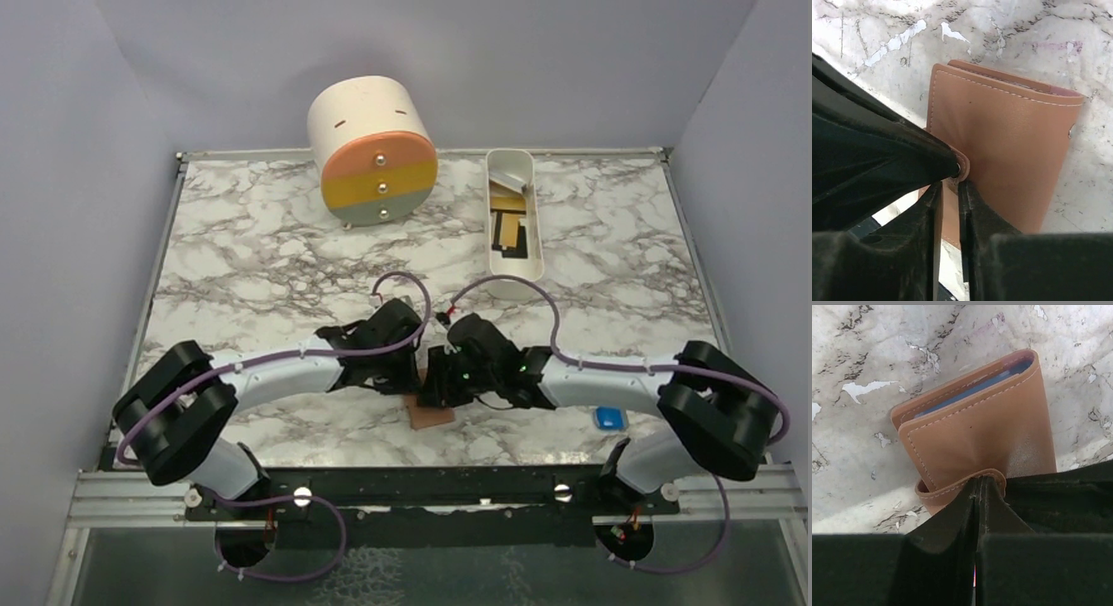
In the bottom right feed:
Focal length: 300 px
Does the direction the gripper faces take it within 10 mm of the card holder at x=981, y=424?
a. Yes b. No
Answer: b.
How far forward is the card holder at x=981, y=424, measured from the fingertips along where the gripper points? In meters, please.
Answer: 0.014 m
